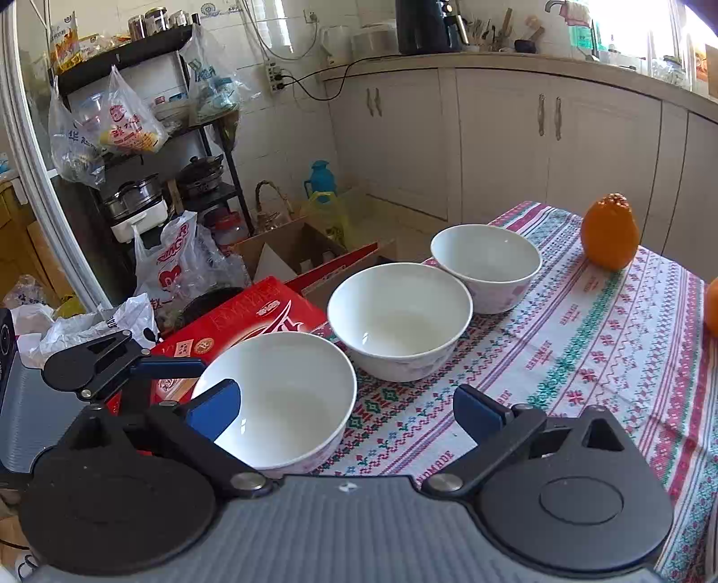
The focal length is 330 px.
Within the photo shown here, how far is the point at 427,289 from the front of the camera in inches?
11.06

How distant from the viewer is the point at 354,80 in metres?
1.34

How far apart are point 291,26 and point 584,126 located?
1451mm

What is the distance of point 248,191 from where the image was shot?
155.6 centimetres

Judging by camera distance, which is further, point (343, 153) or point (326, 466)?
point (343, 153)

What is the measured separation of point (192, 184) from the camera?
1229mm

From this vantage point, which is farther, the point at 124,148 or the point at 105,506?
the point at 124,148

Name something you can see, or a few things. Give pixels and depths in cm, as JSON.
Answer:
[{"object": "red box", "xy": [242, 322], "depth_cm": 57.5}]

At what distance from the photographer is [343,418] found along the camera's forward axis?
19.4cm

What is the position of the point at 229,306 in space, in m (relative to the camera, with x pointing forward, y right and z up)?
(0.624, -0.230, 0.004)

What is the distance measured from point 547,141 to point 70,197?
5.493 ft

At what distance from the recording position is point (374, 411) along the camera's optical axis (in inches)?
9.45

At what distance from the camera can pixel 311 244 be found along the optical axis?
1.09m

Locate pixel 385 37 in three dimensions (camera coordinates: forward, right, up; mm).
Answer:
(1166, 175, 1249)

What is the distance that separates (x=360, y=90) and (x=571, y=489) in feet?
5.55

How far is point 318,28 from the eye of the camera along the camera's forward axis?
1314 mm

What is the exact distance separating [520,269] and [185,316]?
2.908 ft

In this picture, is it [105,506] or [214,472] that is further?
[214,472]
